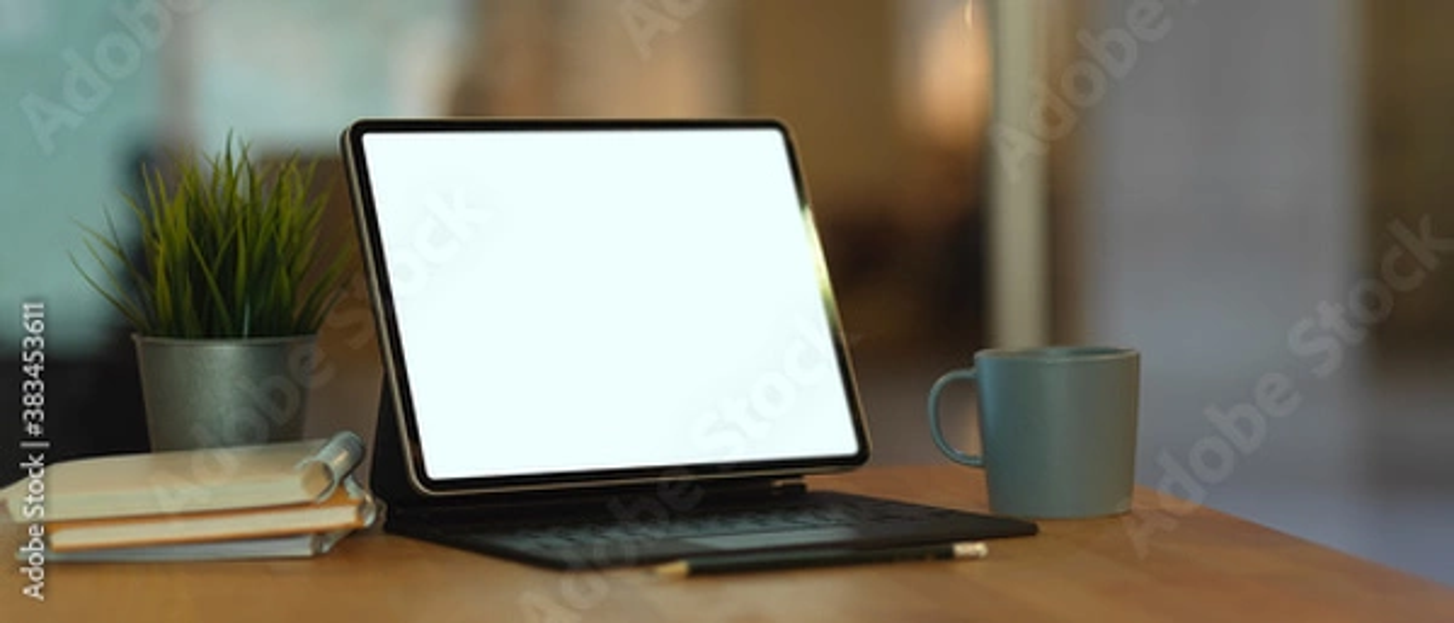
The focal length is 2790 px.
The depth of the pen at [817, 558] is 1434 mm.
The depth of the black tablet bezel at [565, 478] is 1615 mm.
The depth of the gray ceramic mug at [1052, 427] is 1592 mm.
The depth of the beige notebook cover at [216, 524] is 1469 mm.
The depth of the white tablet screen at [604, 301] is 1671 mm.
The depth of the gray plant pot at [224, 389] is 1640 mm.
